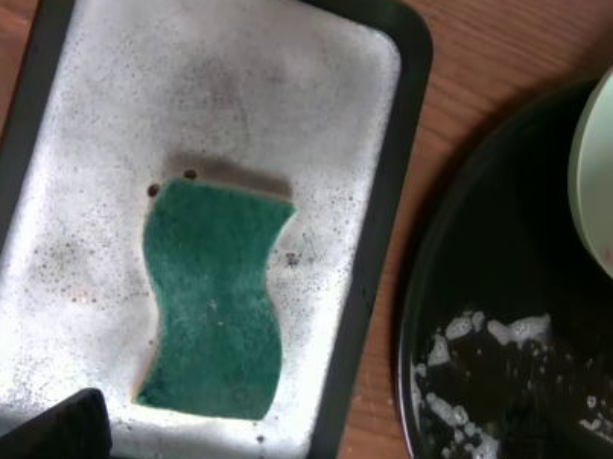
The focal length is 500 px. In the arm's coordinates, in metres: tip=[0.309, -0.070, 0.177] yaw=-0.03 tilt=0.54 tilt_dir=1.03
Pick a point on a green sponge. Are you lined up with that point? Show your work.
Green sponge: at (215, 297)
Going straight down, the gripper lands at: (215, 314)
Offset right in the picture ≈ 0.000 m
Offset up in the picture ≈ 0.008 m
Picture right, in the arm's axes = (cos(yaw), sin(yaw)) = (cos(-0.03), sin(-0.03)) = (1.000, -0.030)
Picture up, in the arm's axes = (-sin(yaw), cos(yaw)) = (0.030, 1.000)
Move = offset right × picture right + offset up × picture up = 0.000 × (1.000, -0.030) + 0.008 × (0.030, 1.000) = (0.000, 0.008) m
New position = tip + move = (0.309, -0.070) + (0.000, 0.008) = (0.309, -0.062) m
Length of the move = √(0.000² + 0.008²) = 0.008 m
Lined up (within 0.02 m)? 0.008 < 0.02, so yes
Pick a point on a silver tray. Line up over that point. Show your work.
Silver tray: at (60, 137)
Going straight down, the gripper lands at: (215, 314)
Offset right in the picture ≈ -0.076 m
Offset up in the picture ≈ 0.086 m
Picture right, in the arm's axes = (cos(yaw), sin(yaw)) = (cos(-0.03), sin(-0.03)) = (1.000, -0.030)
Picture up, in the arm's axes = (-sin(yaw), cos(yaw)) = (0.030, 1.000)
Move = offset right × picture right + offset up × picture up = -0.076 × (1.000, -0.030) + 0.086 × (0.030, 1.000) = (-0.073, 0.088) m
New position = tip + move = (0.309, -0.070) + (-0.073, 0.088) = (0.236, 0.018) m
Length of the move = √((-0.073)² + 0.088²) = 0.114 m
Lined up already (within 0.02 m)? 0.114 ≥ 0.02, so no
